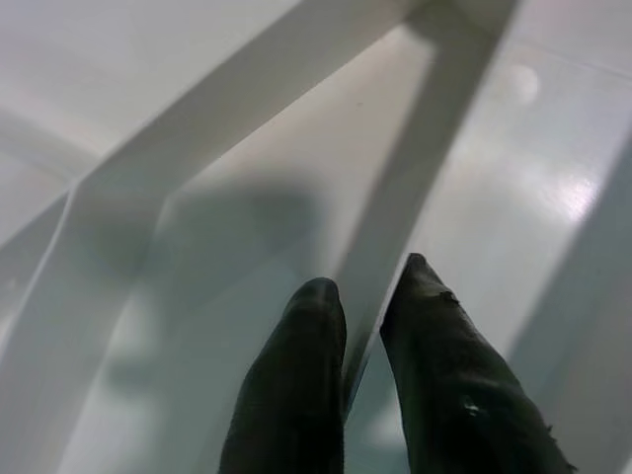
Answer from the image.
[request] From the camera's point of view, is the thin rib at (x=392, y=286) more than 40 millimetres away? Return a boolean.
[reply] true
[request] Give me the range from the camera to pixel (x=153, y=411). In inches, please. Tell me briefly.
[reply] Pixel (x=153, y=411) has a depth from the camera of 5.5 inches.
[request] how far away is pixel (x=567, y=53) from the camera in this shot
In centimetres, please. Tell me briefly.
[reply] The range from the camera to pixel (x=567, y=53) is 11.5 centimetres.
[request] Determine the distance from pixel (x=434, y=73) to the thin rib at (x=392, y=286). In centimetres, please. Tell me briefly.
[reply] A straight line from pixel (x=434, y=73) to the thin rib at (x=392, y=286) would be 7.8 centimetres long.
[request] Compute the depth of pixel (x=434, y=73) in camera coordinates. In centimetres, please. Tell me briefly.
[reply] The distance from the camera to pixel (x=434, y=73) is 12.8 centimetres.
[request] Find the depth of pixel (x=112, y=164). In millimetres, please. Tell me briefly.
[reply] The z-distance from the camera to pixel (x=112, y=164) is 115 millimetres.
